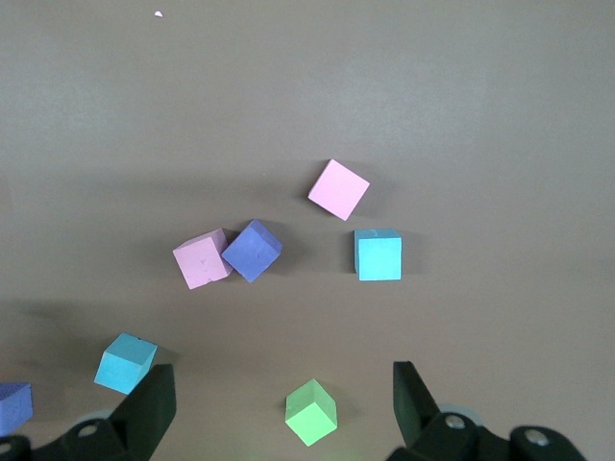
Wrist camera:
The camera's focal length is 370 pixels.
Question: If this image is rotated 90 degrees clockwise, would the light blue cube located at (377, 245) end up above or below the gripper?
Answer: below

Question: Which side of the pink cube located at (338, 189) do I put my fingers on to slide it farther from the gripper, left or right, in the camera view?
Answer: left

